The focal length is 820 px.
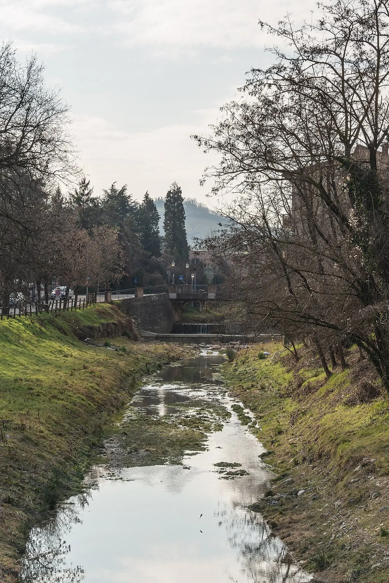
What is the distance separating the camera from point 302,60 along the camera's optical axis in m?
21.4

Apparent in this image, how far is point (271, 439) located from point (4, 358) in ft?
47.0

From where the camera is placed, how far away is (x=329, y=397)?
2938 centimetres

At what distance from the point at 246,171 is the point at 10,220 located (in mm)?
7991

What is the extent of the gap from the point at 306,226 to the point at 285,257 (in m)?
5.08

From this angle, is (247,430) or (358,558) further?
(247,430)

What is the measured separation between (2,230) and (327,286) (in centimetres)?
1056

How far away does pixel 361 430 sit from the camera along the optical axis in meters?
21.7

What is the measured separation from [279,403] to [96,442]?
9963mm

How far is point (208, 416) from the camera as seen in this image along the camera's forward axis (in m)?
34.7

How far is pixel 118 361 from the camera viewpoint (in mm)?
50020

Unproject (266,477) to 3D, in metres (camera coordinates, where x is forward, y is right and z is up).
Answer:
(23.39, 2.04, -5.27)

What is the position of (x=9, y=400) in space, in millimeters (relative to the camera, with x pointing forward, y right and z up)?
(28562, -6412, -3761)

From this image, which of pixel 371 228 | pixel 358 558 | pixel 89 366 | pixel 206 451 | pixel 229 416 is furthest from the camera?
pixel 89 366

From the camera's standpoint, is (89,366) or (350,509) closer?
(350,509)

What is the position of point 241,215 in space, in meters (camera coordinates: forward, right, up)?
(27.12, 1.58, 2.51)

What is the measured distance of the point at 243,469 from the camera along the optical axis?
80.5 ft

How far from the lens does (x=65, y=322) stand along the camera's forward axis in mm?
57253

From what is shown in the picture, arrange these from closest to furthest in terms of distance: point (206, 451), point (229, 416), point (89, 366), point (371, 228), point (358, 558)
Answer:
1. point (358, 558)
2. point (371, 228)
3. point (206, 451)
4. point (229, 416)
5. point (89, 366)

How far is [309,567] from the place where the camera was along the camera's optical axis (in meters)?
15.6

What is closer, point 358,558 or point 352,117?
point 358,558

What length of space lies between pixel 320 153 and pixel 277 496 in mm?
9137

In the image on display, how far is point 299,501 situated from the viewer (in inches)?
778
